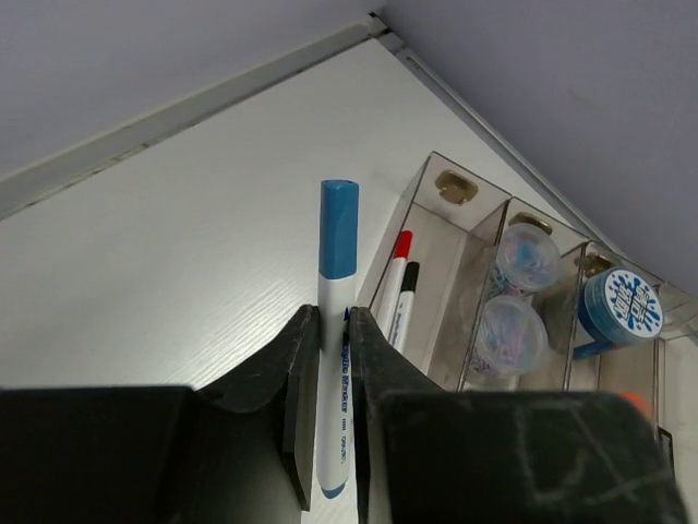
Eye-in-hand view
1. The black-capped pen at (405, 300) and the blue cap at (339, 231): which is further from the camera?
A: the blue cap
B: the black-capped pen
B: the black-capped pen
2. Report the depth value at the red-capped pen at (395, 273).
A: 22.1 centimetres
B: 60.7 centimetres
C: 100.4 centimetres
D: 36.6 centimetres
D: 36.6 centimetres
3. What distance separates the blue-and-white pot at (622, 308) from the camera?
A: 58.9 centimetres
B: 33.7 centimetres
B: 33.7 centimetres
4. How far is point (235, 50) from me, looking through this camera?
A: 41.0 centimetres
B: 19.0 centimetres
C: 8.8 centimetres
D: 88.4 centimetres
A: 41.0 centimetres
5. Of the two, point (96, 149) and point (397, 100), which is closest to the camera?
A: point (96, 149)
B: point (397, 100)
A: point (96, 149)
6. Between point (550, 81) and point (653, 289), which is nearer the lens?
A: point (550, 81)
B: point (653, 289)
B: point (653, 289)
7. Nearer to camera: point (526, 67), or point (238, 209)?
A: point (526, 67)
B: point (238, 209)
B: point (238, 209)
